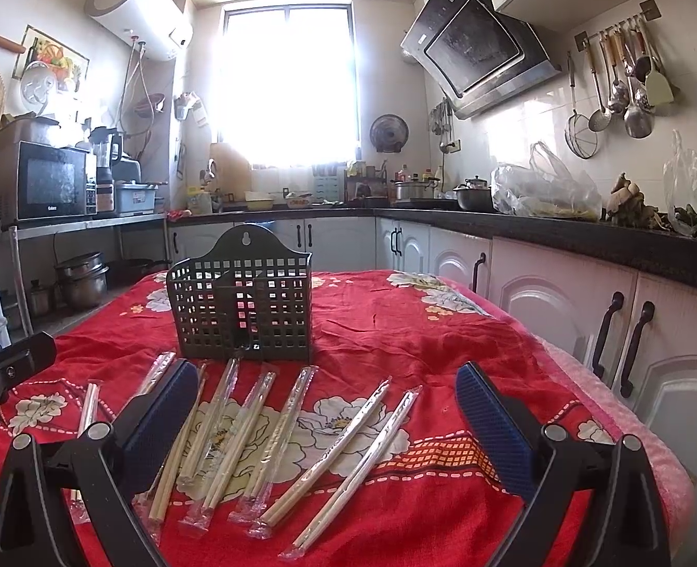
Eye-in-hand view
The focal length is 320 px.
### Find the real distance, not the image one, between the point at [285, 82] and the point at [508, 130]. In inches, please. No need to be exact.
70 inches

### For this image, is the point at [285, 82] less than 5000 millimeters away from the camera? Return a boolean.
true

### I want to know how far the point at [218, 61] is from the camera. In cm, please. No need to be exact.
195 centimeters

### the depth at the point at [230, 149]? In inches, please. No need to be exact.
83 inches

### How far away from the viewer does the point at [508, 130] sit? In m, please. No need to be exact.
1.26 meters

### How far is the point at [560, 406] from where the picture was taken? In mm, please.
241 millimeters

